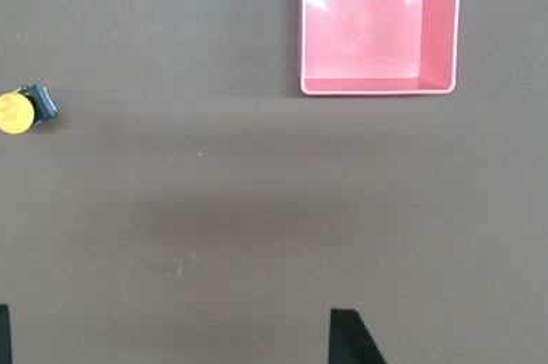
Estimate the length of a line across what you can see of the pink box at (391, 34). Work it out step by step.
Actual span ~ 15.1 cm
Opposite edges: (300, 34), (457, 34)
Span in pixels = 457 - 300 = 157 px
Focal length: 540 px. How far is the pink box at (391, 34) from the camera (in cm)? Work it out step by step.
Depth = focal length * actual span / span in pixels = 540 * 15.1 / 157 = 51.9 cm
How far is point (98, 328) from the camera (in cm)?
61.9
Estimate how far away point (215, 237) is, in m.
0.602
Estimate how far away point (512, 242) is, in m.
0.601
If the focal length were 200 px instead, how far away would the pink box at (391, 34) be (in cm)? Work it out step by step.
Depth = focal length * actual span / span in pixels = 200 * 15.1 / 157 = 19.2 cm
